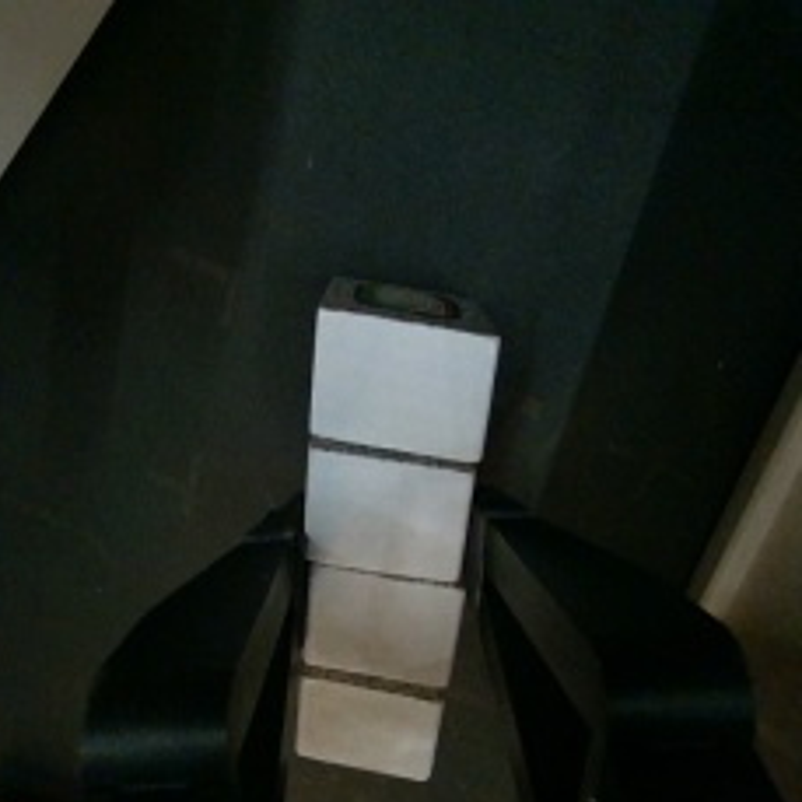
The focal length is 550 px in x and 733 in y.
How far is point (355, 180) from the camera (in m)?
0.143
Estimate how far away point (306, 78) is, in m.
0.138
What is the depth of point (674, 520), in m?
0.161
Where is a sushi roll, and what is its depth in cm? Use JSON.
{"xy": [393, 474], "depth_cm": 12.0}
